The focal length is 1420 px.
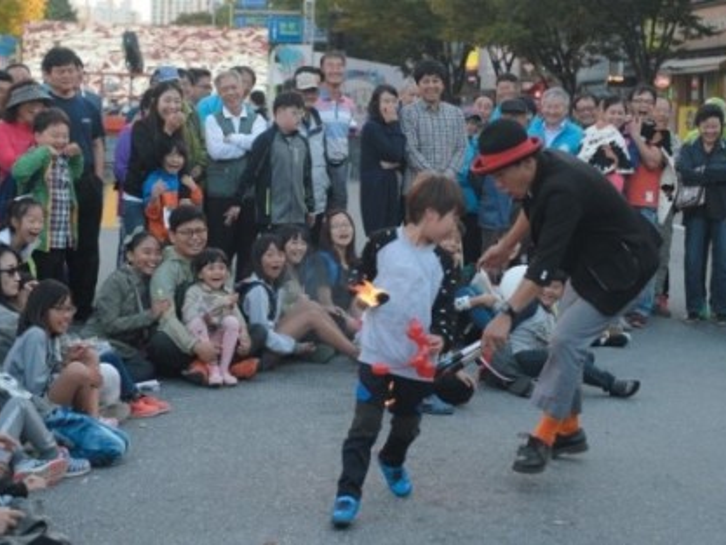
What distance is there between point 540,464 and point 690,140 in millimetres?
6261

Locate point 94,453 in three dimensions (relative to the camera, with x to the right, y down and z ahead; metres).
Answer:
(-1.35, 0.91, 7.13)

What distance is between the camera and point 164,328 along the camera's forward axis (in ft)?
30.3

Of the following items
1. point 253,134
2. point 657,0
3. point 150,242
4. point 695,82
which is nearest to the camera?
point 150,242

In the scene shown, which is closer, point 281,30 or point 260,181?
point 260,181

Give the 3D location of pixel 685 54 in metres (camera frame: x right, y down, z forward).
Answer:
(10.38, -7.01, 45.77)

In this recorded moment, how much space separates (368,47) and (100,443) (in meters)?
51.7

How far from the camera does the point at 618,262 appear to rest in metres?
6.83

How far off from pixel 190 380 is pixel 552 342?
320 cm

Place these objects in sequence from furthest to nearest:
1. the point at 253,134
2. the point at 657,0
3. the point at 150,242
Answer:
the point at 657,0
the point at 253,134
the point at 150,242

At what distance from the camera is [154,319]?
929cm

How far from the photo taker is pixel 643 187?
12.1 m

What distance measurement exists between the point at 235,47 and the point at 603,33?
11712mm

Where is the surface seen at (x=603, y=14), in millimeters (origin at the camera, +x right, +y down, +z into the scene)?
(6398, -6862, 37824)

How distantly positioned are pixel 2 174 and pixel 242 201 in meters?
2.07

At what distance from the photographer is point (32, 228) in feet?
30.7

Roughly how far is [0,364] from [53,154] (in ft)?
8.73

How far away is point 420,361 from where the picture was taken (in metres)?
6.24

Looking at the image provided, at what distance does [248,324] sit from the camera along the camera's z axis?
9.70m

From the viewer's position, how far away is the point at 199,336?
9.28 m

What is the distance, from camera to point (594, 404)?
28.7 feet

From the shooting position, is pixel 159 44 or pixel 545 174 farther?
pixel 159 44
